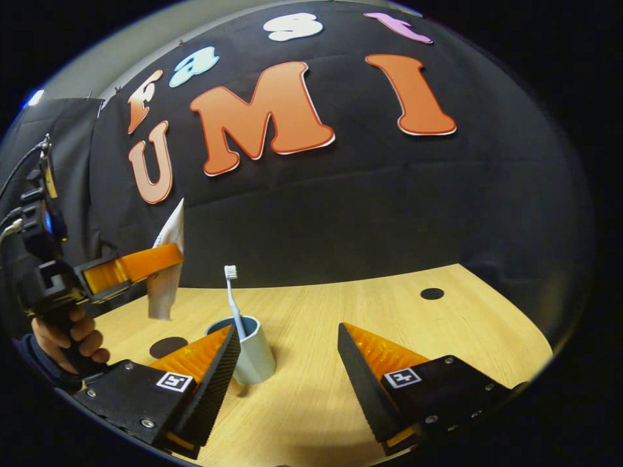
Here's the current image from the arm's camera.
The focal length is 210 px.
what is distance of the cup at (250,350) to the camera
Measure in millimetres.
188 millimetres
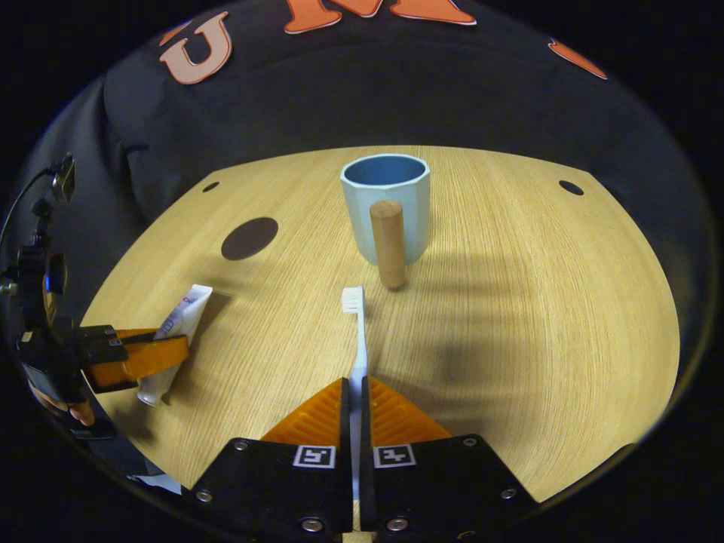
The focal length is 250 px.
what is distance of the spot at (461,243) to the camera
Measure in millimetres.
235 millimetres
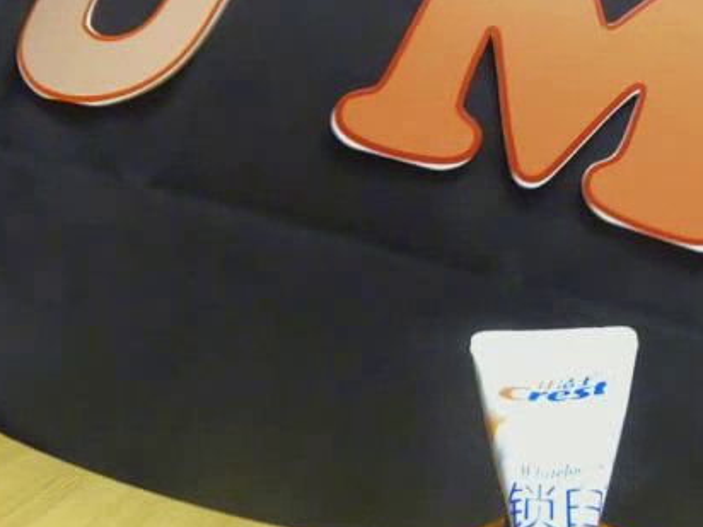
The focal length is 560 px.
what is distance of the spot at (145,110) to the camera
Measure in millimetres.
468 millimetres
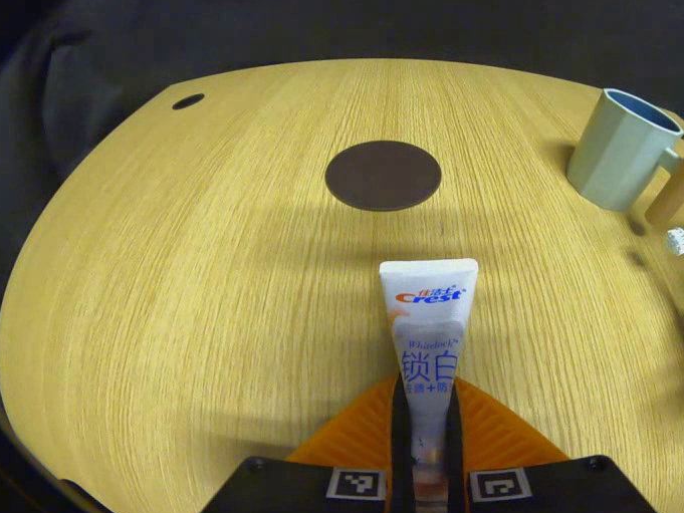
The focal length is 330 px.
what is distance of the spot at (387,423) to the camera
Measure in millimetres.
102 millimetres
